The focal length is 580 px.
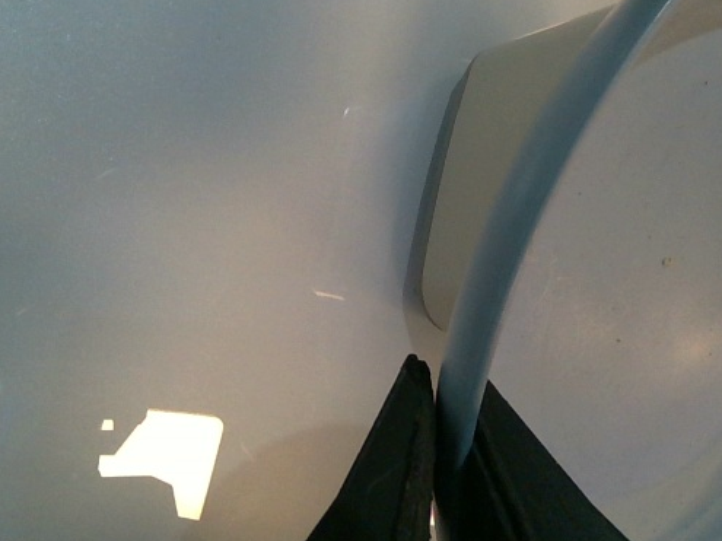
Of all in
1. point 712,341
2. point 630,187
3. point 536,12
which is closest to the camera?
point 630,187

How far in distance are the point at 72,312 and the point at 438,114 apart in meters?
0.30

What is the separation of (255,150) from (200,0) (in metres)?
0.10

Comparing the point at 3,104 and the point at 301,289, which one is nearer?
the point at 3,104

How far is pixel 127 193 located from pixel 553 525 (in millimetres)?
340

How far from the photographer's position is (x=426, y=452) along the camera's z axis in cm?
7.7

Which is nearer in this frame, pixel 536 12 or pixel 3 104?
pixel 3 104

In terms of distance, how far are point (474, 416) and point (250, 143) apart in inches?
13.42

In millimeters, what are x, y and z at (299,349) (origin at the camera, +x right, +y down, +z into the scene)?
(-43, 56, 419)

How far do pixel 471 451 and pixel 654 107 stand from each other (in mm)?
83

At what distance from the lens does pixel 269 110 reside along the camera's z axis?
0.40 metres

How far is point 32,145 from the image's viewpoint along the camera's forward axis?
32.7 cm

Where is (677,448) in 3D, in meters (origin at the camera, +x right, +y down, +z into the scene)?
(0.095, 0.053, 0.171)

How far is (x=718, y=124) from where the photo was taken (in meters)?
0.13

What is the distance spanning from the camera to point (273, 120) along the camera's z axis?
40.0 cm

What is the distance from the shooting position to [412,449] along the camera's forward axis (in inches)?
3.00

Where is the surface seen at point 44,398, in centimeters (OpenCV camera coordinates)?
(-18.0, 7.3, 33.8)

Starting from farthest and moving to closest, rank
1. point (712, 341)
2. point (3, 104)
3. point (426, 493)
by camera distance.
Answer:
point (3, 104), point (712, 341), point (426, 493)

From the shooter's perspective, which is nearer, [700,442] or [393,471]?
[393,471]

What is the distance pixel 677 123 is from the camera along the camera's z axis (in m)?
0.12

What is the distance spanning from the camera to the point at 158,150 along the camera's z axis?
1.190ft

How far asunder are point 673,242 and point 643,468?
0.07m

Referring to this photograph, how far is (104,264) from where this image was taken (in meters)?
0.35
